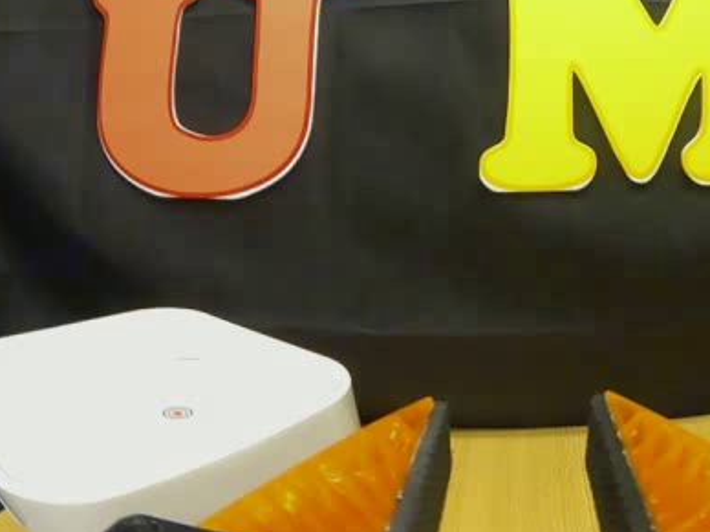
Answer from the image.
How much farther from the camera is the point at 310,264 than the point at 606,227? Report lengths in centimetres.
9
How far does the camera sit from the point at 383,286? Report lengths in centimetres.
60
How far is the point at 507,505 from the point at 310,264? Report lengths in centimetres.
34
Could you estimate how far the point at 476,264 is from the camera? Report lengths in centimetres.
57
